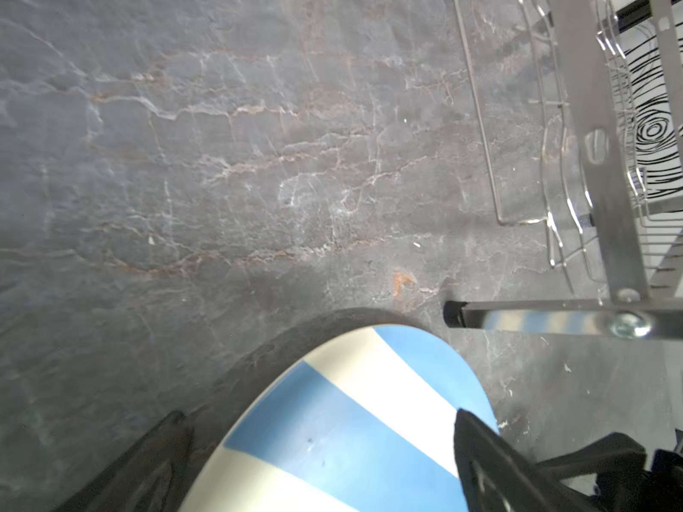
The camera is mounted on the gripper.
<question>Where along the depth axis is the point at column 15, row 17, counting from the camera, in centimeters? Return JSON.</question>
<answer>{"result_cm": 7.9}</answer>
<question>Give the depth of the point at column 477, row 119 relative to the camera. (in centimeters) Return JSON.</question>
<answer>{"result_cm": 23.3}</answer>
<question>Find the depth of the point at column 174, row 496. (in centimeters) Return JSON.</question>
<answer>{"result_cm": 8.1}</answer>
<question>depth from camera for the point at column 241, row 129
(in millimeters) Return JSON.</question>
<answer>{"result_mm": 117}</answer>
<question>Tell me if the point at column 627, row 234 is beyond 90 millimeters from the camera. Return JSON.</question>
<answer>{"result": true}</answer>
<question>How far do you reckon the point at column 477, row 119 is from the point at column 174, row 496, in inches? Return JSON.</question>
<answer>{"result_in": 10.8}</answer>
